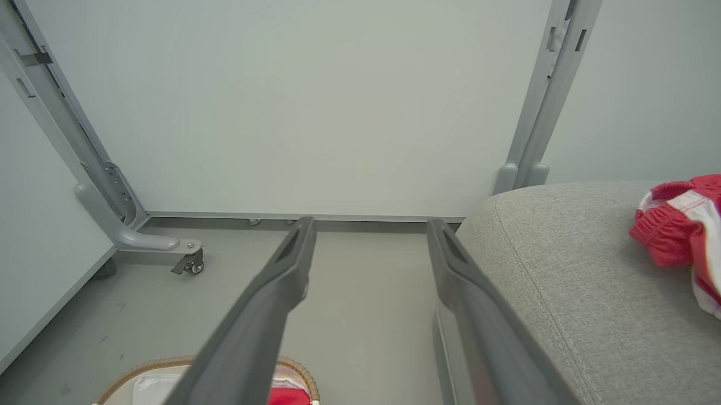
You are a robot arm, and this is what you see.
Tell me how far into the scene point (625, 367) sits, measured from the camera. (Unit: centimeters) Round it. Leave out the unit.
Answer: 18
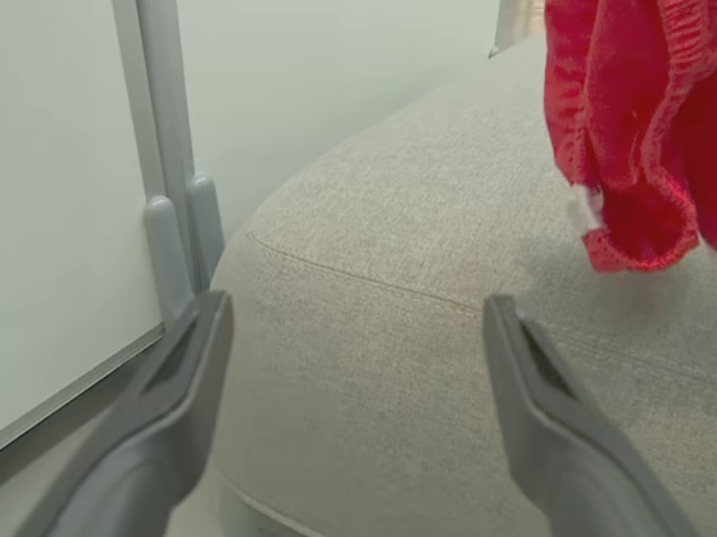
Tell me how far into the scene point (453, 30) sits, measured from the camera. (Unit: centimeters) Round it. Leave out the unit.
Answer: 123
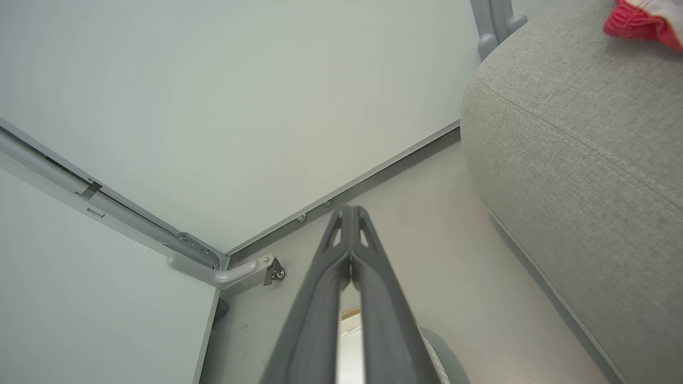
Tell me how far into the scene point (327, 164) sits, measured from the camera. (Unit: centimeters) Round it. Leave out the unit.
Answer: 71
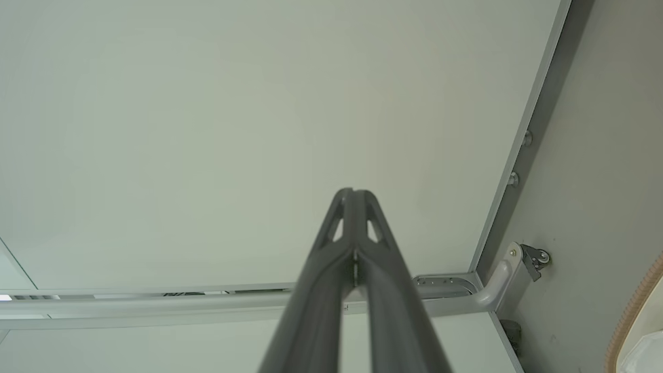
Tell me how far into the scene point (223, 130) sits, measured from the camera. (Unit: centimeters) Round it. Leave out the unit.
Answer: 64
